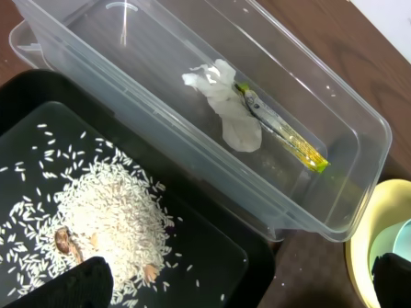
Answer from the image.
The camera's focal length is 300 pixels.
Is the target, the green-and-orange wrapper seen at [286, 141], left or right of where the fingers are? right
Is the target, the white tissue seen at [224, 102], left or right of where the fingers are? left
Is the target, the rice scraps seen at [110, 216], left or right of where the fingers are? left
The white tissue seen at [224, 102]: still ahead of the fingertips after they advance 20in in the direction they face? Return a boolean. false
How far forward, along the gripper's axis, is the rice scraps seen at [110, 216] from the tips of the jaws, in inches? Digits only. 5.7
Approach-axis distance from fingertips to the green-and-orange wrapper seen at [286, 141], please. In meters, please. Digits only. 0.224
